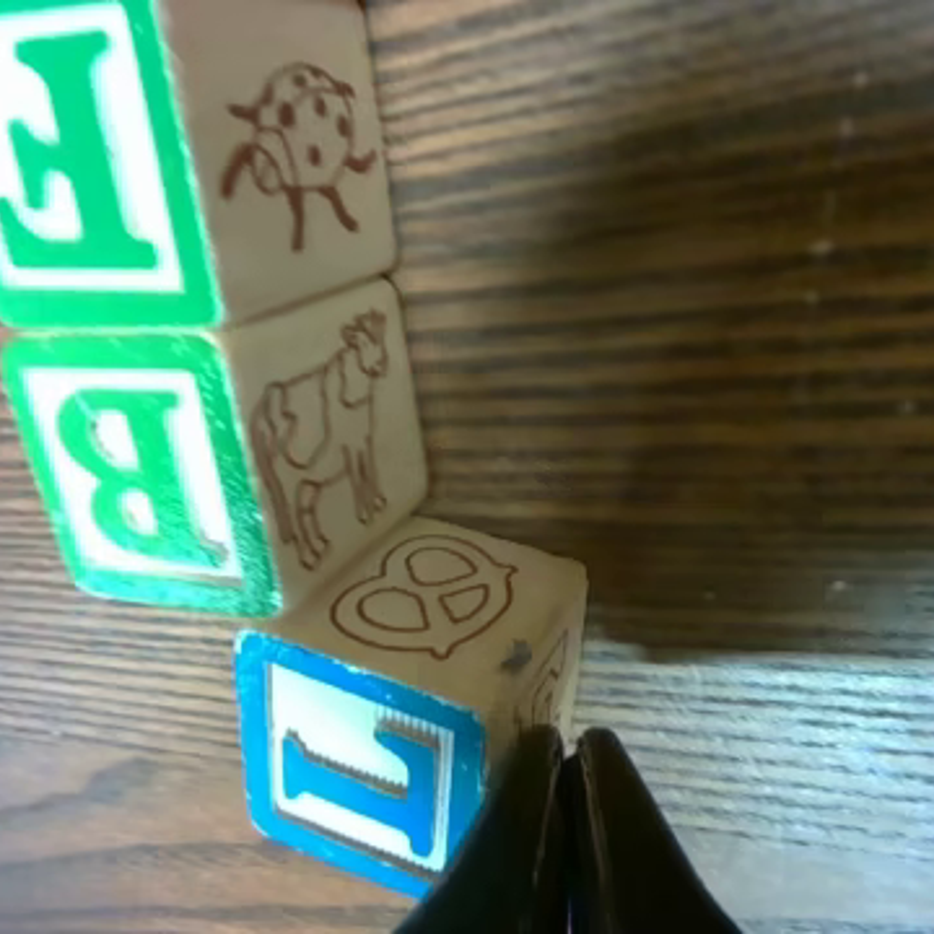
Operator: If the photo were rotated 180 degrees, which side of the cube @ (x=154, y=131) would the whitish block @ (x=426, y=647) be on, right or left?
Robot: Left.
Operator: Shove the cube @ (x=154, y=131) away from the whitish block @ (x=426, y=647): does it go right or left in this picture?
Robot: Left.
